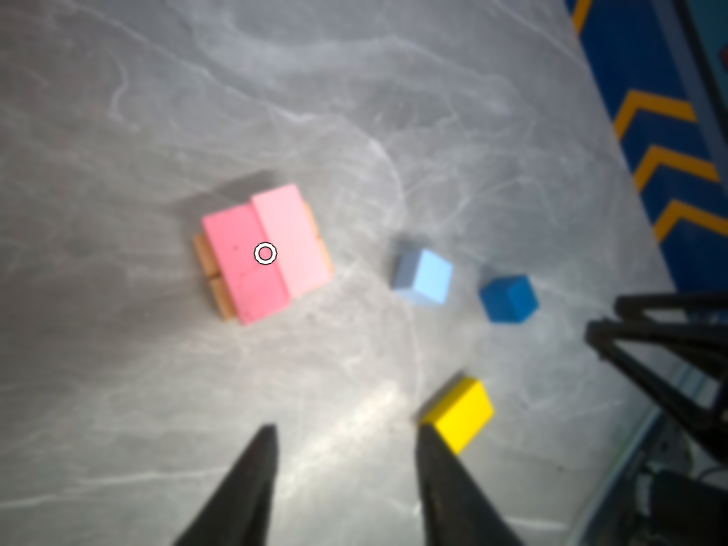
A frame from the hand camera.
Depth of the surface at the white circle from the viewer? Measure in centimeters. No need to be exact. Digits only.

18

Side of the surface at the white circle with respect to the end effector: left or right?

left

